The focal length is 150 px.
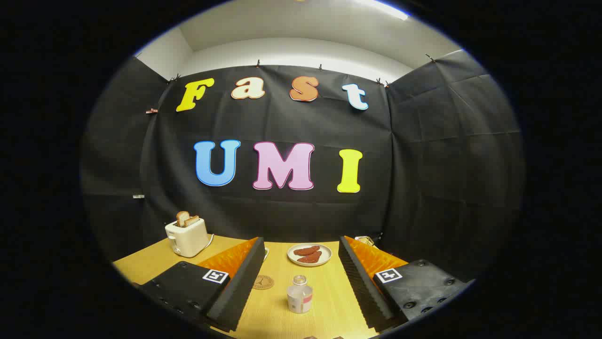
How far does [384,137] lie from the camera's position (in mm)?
955

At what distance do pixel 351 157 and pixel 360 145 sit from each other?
0.367 feet

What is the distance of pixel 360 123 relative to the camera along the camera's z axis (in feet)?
3.058

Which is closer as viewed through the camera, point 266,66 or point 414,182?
point 414,182

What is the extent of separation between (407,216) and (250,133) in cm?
111.5

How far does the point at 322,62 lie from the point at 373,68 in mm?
507

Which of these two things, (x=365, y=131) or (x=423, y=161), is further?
(x=365, y=131)

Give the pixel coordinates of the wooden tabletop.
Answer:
(150, 263)

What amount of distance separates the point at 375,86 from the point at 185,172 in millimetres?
1595

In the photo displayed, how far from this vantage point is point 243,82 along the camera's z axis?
825 millimetres

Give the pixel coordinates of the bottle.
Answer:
(299, 295)

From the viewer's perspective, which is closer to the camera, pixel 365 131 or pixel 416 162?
pixel 416 162

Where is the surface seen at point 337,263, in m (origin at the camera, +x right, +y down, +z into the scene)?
(0.140, 0.429, 0.545)

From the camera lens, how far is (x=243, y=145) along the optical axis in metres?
0.831

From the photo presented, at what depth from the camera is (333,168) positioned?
901mm

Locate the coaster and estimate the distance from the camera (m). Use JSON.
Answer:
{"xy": [263, 282], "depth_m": 0.389}

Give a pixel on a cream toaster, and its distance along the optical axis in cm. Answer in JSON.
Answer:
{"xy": [186, 238], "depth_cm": 44.0}

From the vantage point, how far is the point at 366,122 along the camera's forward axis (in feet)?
3.080

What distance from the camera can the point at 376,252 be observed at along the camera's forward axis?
0.102 metres

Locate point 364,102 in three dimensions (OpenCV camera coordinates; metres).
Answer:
(0.435, -0.608, 0.943)

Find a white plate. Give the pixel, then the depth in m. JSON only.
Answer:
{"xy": [296, 259], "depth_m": 0.577}

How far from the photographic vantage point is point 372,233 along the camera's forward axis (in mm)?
934
